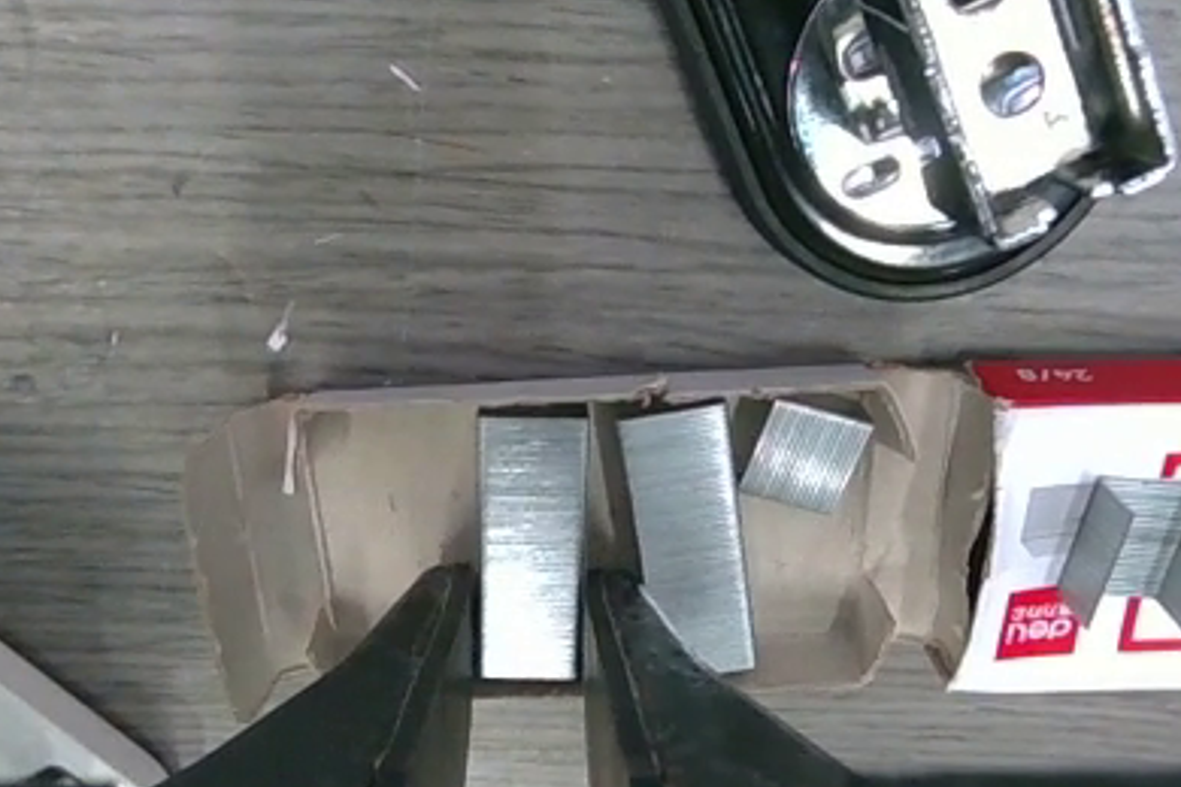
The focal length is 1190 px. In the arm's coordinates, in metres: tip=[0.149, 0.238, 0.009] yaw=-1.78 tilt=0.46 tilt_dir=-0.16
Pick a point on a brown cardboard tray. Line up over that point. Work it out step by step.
Brown cardboard tray: pixel (274, 546)
Spot straight below the gripper: (526, 595)
Offset right in the image ≈ -0.030 m
Offset up in the image ≈ 0.008 m
Image right, in the arm's axes = (cos(yaw), sin(yaw)) = (cos(-1.78), sin(-1.78)) = (-0.208, -0.978)
Image up, in the arm's axes = (-sin(yaw), cos(yaw)) = (0.978, -0.208)
Move = offset right × image right + offset up × image up = -0.030 × (-0.208, -0.978) + 0.008 × (0.978, -0.208) = (0.014, 0.028) m
New position = tip + move = (0.149, 0.238) + (0.014, 0.028) = (0.163, 0.266) m
Length of the move = √(0.014² + 0.028²) = 0.031 m
Lined up already (within 0.02 m)? 0.031 ≥ 0.02, so no
